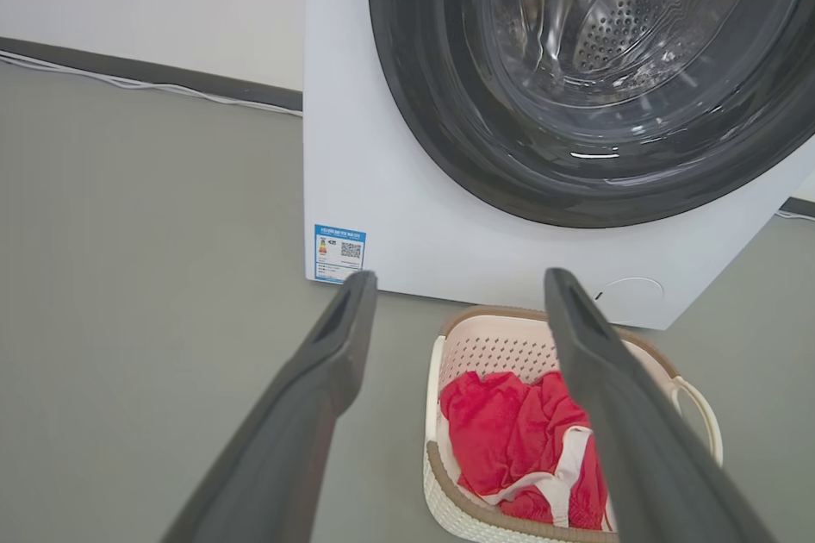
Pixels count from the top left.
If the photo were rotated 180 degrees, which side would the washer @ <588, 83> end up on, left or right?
Left.
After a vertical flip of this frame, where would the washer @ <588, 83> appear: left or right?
Right.
